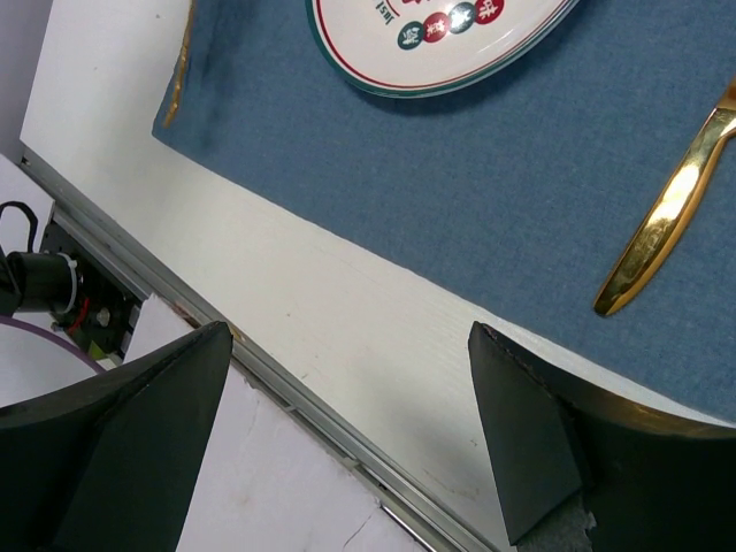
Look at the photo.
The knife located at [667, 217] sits 20.7 cm from the camera.
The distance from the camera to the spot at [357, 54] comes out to 29.4 cm.
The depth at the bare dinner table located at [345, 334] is 30.7 cm.
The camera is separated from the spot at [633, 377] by 21.3 cm.
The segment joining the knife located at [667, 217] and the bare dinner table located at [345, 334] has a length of 19.5 cm.
